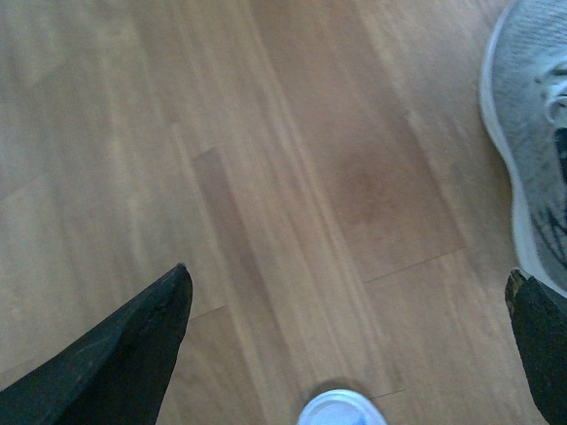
Robot, how far forward along the approach axis is the grey sneaker located at (551, 80) from your fingertips? Tell me briefly. -> 194 mm or so.
Q: lateral offset of the grey sneaker located at (551, 80) from the end effector's fingertips. Answer in a sentence. -> It comes to 159 mm to the right.
